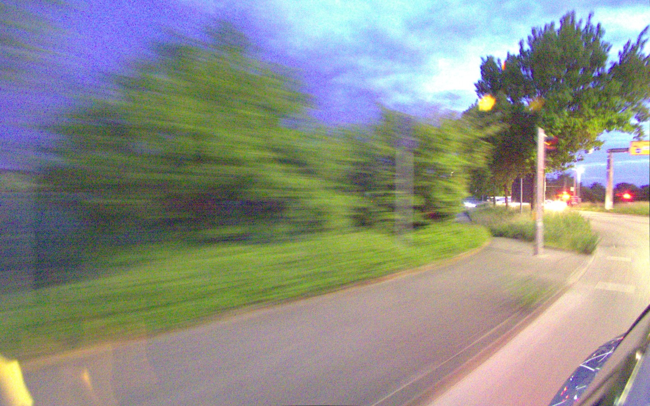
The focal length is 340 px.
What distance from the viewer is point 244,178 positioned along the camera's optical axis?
490 centimetres

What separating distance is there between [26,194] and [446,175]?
918cm

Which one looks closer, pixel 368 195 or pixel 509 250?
pixel 368 195

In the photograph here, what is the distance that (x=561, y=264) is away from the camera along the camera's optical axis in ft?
25.4

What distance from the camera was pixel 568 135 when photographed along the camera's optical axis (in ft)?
55.4

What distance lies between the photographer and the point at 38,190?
17.8ft

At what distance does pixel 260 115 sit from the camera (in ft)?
15.5

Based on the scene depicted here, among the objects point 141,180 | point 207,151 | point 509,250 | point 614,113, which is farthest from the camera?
point 614,113

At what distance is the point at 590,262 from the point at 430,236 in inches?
158

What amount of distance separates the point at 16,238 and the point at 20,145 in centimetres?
1956

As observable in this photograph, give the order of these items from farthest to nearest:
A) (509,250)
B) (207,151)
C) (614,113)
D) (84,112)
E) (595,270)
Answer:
(614,113) > (509,250) > (595,270) > (84,112) > (207,151)

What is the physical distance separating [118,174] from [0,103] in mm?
1371

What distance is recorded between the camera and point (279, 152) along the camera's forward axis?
5464 millimetres

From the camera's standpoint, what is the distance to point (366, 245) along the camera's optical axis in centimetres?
572

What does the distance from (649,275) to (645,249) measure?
17.5 ft

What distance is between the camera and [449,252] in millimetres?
7714

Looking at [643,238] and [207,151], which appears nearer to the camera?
[207,151]

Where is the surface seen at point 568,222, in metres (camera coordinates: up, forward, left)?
(-0.85, 12.94, -9.55)

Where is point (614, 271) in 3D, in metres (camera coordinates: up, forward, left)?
(-1.48, 7.12, -6.22)

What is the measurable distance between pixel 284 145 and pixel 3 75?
133 inches

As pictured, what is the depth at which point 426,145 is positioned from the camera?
7658 millimetres

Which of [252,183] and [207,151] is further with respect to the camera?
[252,183]

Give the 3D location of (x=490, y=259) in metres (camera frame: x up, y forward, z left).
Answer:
(-1.35, 7.80, -3.93)
